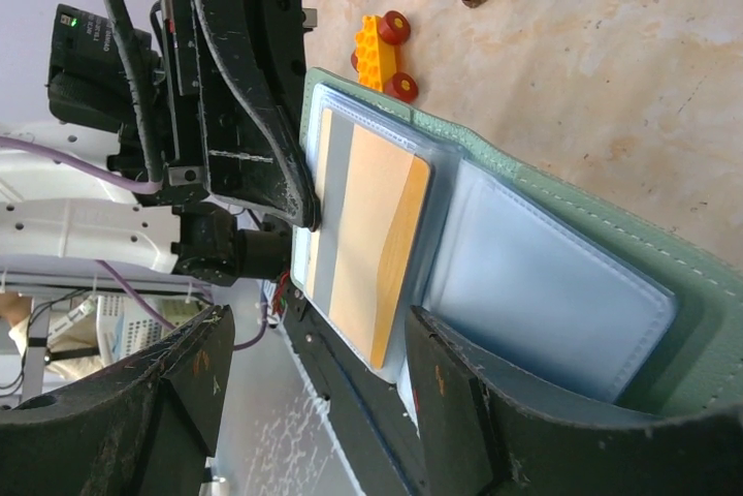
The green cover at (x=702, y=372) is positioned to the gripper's right.
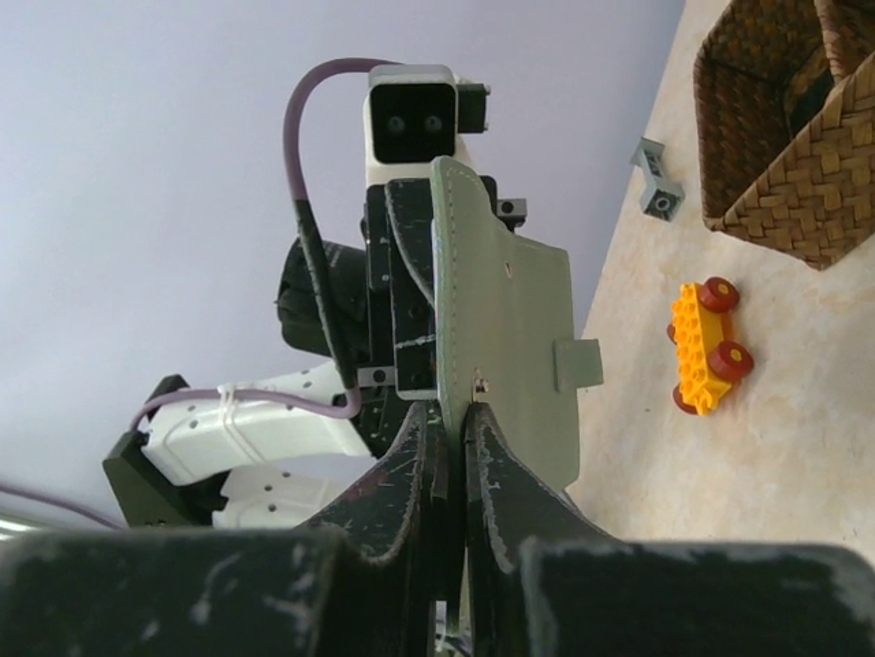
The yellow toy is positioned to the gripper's right.
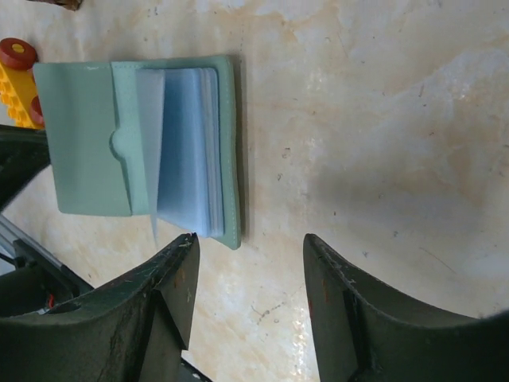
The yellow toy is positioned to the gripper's left.
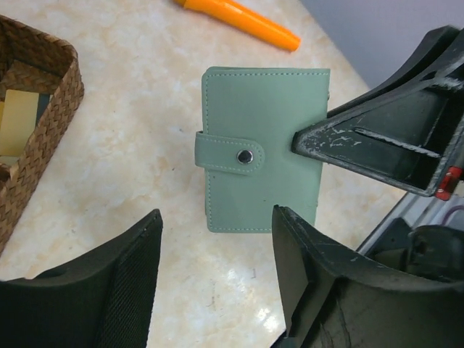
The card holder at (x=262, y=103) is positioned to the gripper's right.
